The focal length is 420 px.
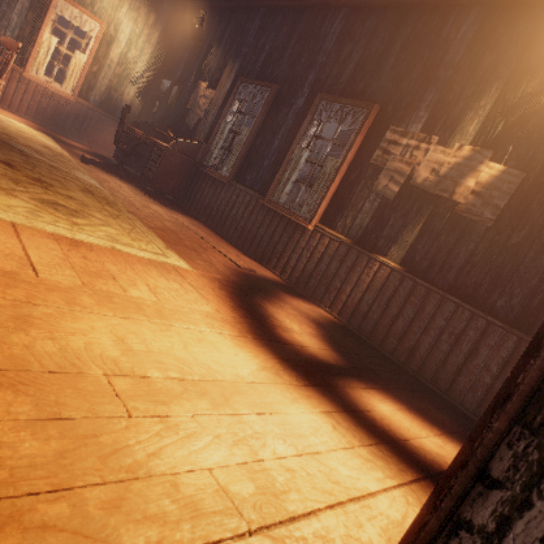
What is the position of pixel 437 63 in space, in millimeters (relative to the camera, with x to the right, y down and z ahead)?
(1874, -2375, 4744)

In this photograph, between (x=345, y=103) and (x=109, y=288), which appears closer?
(x=109, y=288)

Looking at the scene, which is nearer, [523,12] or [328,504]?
[328,504]

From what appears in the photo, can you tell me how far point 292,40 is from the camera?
6.51 m

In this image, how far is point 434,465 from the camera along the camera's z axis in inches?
92.2

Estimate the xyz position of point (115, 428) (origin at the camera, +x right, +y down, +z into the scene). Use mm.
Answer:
(-500, 497, 1317)

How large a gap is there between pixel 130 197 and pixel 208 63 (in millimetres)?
3947

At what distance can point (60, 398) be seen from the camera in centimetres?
131

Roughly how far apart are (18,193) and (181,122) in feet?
18.7

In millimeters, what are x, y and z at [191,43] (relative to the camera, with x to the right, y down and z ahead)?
(-1713, -4855, 8661)

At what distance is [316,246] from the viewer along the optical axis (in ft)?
17.2

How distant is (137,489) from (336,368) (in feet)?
6.91

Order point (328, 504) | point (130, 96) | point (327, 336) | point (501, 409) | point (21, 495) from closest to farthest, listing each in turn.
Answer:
point (501, 409) < point (21, 495) < point (328, 504) < point (327, 336) < point (130, 96)

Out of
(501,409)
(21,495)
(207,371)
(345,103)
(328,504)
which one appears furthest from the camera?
(345,103)

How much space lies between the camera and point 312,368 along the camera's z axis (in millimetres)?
2814

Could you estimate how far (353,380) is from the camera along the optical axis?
3019 mm

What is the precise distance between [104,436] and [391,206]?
4.13 m

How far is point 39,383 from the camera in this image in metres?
1.33

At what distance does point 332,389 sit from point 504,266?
226cm

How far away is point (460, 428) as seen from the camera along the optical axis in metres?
3.24

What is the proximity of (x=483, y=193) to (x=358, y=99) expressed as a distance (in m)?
2.16

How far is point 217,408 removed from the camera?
175 centimetres

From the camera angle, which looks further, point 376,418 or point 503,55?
point 503,55
